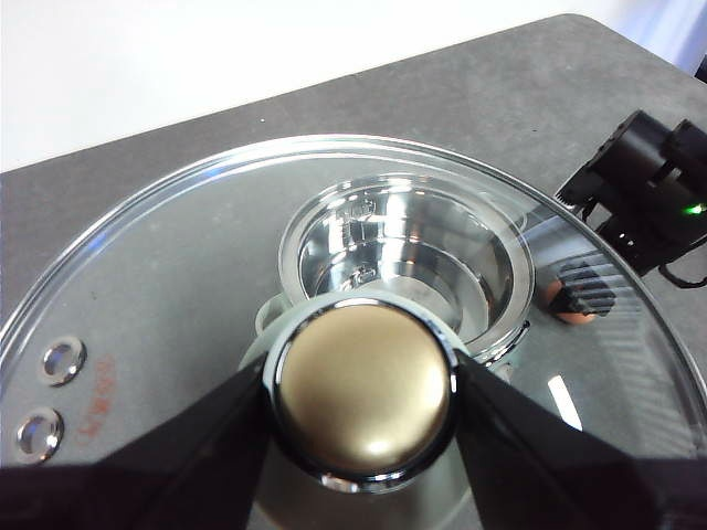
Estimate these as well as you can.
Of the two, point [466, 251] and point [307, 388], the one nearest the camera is point [307, 388].
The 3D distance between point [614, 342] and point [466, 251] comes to 23 centimeters.
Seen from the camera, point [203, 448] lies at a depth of 9 centimeters.
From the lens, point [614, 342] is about 57 centimeters away.
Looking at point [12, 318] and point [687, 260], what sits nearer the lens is point [12, 318].
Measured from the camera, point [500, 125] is 82 centimeters away.
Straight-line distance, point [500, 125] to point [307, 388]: 80 centimeters.
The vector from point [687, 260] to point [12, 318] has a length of 72 centimeters.
